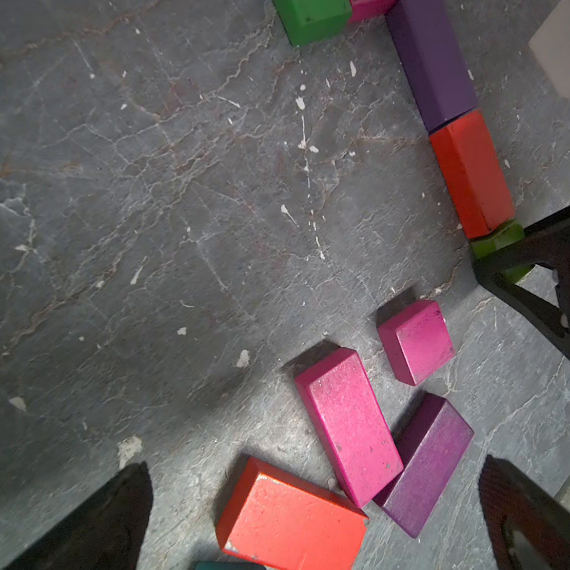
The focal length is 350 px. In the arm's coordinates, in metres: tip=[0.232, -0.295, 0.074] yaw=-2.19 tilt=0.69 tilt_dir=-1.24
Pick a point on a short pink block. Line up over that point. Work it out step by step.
Short pink block: at (415, 337)
Spot straight below the gripper: (256, 424)
Gap right in the image: about 0.075 m
Gap up in the image: about 0.034 m
Image right, in the arm's axes = (cos(yaw), sin(yaw)) = (cos(-2.19), sin(-2.19)) = (-0.580, -0.814)
Image up, in the arm's axes = (-sin(yaw), cos(yaw)) = (0.814, -0.580)
Move = gap right * image right + gap up * image up = 0.075 * (-0.580, -0.814) + 0.034 * (0.814, -0.580) = (-0.016, -0.081) m
Goal = tip + move = (0.232, -0.295) + (-0.016, -0.081) = (0.216, -0.376) m
Distance to move = sqrt((-0.016)^2 + (-0.081)^2) = 0.083 m
Lined up already (within 0.02 m)? 0.083 >= 0.02, so no
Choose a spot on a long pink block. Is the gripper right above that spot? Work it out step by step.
Long pink block: at (333, 384)
Spot straight below the gripper: (256, 424)
Gap right in the image: about 0.030 m
Gap up in the image: about 0.016 m
Image right, in the arm's axes = (cos(yaw), sin(yaw)) = (cos(-2.19), sin(-2.19)) = (-0.580, -0.814)
Image up, in the arm's axes = (-sin(yaw), cos(yaw)) = (0.814, -0.580)
Move = gap right * image right + gap up * image up = 0.030 * (-0.580, -0.814) + 0.016 * (0.814, -0.580) = (-0.004, -0.034) m
Goal = tip + move = (0.232, -0.295) + (-0.004, -0.034) = (0.228, -0.329) m
Distance to move = sqrt((-0.004)^2 + (-0.034)^2) = 0.034 m
Lined up (within 0.02 m)? 0.034 >= 0.02, so no
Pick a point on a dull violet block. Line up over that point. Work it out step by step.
Dull violet block: at (435, 437)
Spot straight below the gripper: (256, 424)
Gap right in the image: about 0.090 m
Gap up in the image: about -0.014 m
Image right, in the arm's axes = (cos(yaw), sin(yaw)) = (cos(-2.19), sin(-2.19)) = (-0.580, -0.814)
Image up, in the arm's axes = (-sin(yaw), cos(yaw)) = (0.814, -0.580)
Move = gap right * image right + gap up * image up = 0.090 * (-0.580, -0.814) + (-0.014) * (0.814, -0.580) = (-0.064, -0.065) m
Goal = tip + move = (0.232, -0.295) + (-0.064, -0.065) = (0.168, -0.360) m
Distance to move = sqrt((-0.064)^2 + (-0.065)^2) = 0.091 m
Lined up already (within 0.02 m)? 0.091 >= 0.02, so no
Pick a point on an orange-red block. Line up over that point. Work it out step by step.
Orange-red block: at (292, 527)
Spot straight below the gripper: (256, 424)
Gap right in the image: about 0.012 m
Gap up in the image: about -0.037 m
Image right, in the arm's axes = (cos(yaw), sin(yaw)) = (cos(-2.19), sin(-2.19)) = (-0.580, -0.814)
Image up, in the arm's axes = (-sin(yaw), cos(yaw)) = (0.814, -0.580)
Move = gap right * image right + gap up * image up = 0.012 * (-0.580, -0.814) + (-0.037) * (0.814, -0.580) = (-0.037, 0.012) m
Goal = tip + move = (0.232, -0.295) + (-0.037, 0.012) = (0.195, -0.283) m
Distance to move = sqrt((-0.037)^2 + 0.012^2) = 0.039 m
Lined up already (within 0.02 m)? 0.039 >= 0.02, so no
